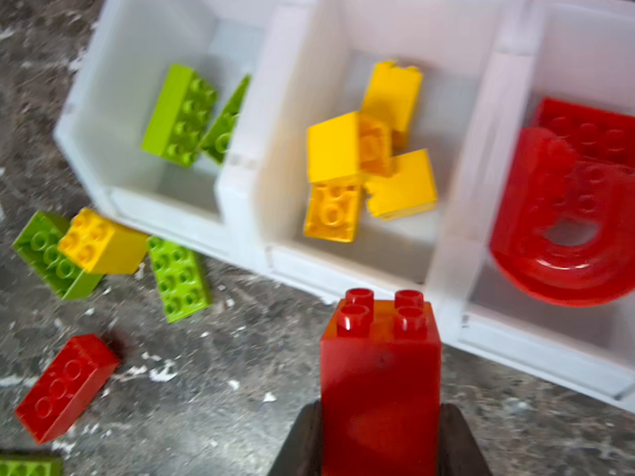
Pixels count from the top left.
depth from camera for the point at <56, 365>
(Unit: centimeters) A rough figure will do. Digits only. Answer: 29
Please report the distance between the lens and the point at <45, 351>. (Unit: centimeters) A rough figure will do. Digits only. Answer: 32
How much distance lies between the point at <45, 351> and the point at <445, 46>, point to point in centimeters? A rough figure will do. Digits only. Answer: 37
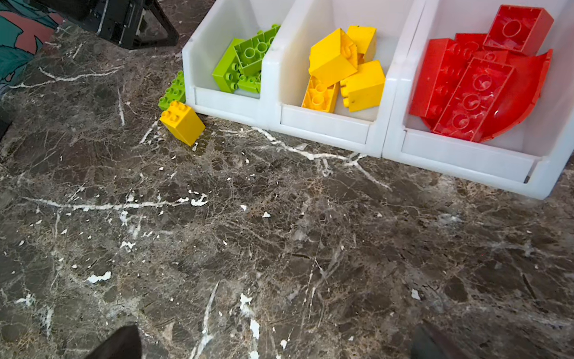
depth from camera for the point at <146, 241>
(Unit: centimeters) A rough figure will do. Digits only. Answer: 32
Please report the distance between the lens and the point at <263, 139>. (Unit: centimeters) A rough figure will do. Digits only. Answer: 34
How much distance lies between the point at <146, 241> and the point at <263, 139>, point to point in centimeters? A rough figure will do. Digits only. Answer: 17
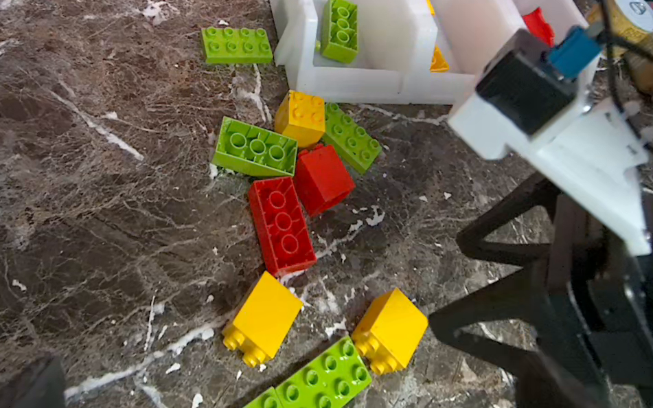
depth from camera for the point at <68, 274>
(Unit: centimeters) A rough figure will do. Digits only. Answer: 29
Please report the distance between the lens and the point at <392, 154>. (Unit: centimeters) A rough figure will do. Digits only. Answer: 44
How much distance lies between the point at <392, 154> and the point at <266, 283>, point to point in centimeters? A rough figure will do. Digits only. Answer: 19
